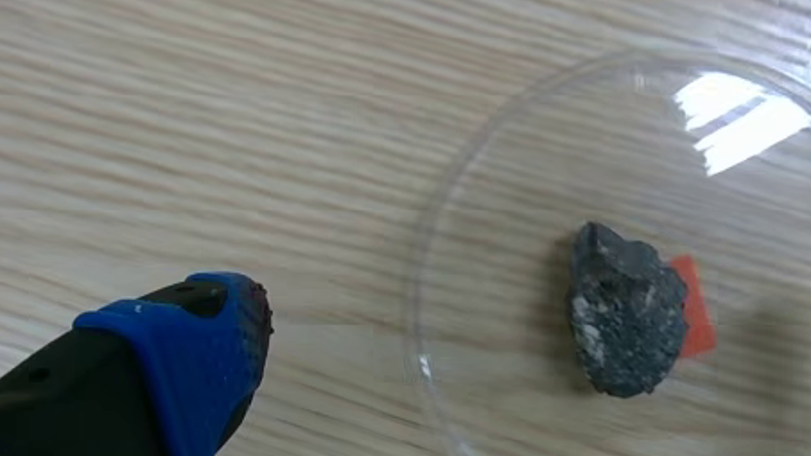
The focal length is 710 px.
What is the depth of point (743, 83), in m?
0.136
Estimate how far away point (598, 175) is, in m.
0.138
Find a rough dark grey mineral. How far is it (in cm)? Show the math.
Position in the image: (627, 311)
Edge pixels: (627, 241), (627, 397)
Apparent size = 397 - 241 = 156 px
Physical size ≈ 2.8 cm
Depth = focal length · physical size / apparent size = 710 · 2.8 / 156 = 12.7 cm
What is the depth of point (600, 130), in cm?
13.8
